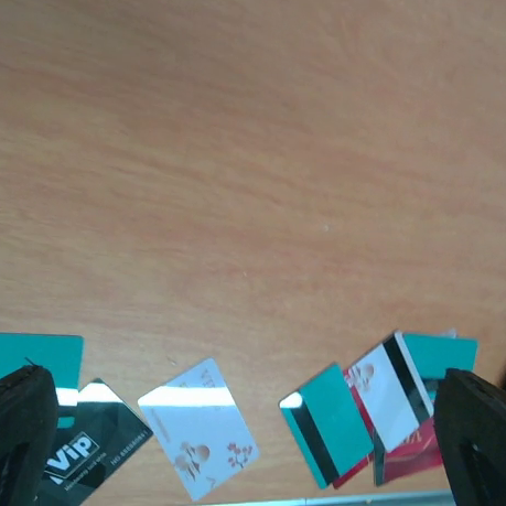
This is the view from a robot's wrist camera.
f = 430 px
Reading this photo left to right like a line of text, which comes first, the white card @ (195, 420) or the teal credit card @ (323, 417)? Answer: the white card
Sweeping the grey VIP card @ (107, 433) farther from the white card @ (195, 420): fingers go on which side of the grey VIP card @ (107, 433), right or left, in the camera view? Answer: right
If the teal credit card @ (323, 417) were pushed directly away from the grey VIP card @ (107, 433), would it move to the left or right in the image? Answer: right
